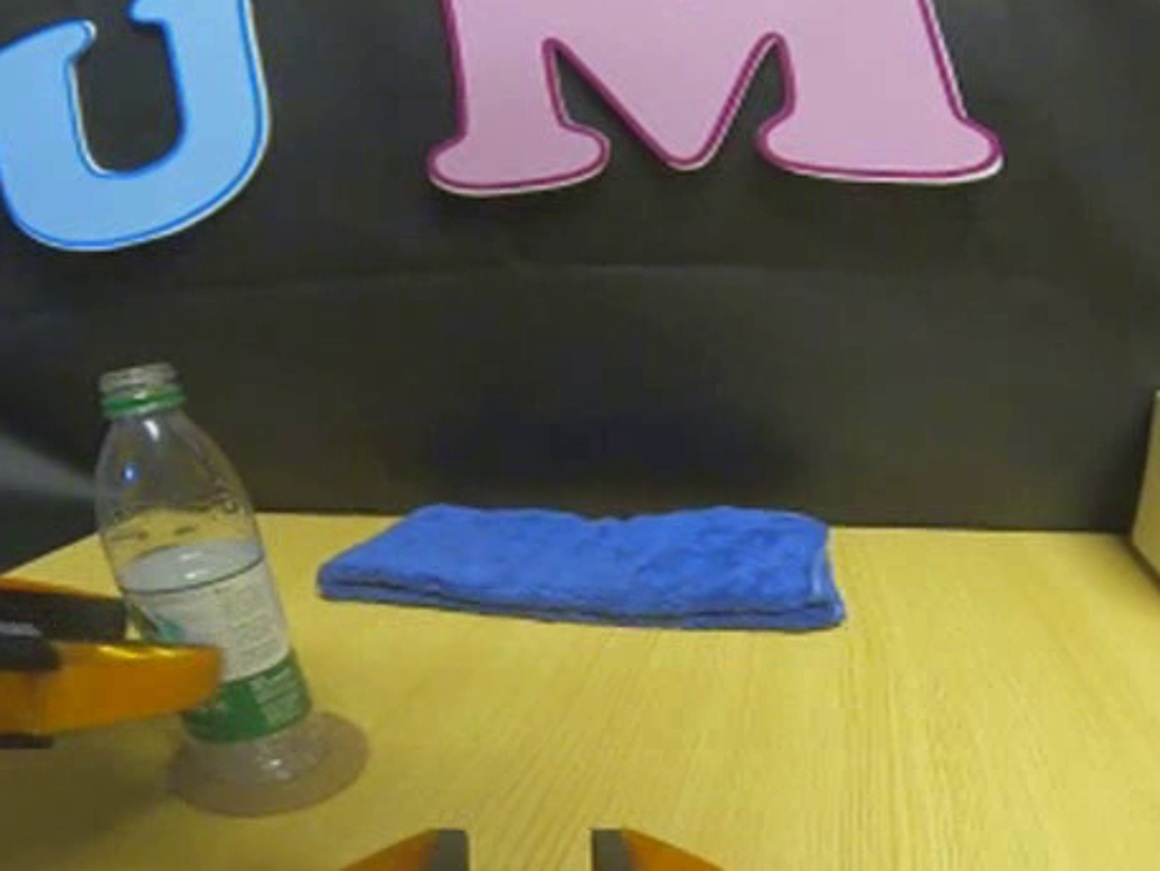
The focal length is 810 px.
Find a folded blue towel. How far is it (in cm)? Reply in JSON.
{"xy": [590, 562], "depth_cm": 55.0}
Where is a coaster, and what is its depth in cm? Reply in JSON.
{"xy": [265, 763], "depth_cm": 34.7}
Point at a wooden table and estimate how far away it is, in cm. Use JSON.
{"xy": [1057, 829], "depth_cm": 27.0}
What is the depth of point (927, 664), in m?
0.42
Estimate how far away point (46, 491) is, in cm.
73.1
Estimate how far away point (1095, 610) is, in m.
0.45
